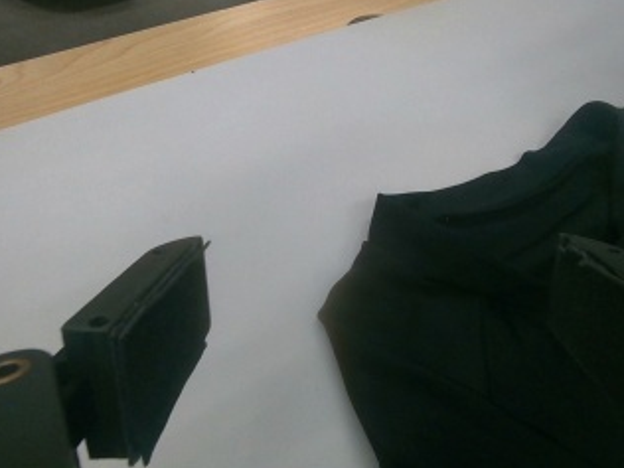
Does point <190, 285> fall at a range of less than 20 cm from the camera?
Yes.
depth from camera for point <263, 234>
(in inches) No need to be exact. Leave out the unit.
7
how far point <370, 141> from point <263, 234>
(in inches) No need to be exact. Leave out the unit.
3
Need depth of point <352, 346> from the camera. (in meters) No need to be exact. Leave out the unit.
0.15
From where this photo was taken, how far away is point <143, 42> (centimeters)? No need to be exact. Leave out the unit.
31
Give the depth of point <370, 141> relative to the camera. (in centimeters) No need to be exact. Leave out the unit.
22
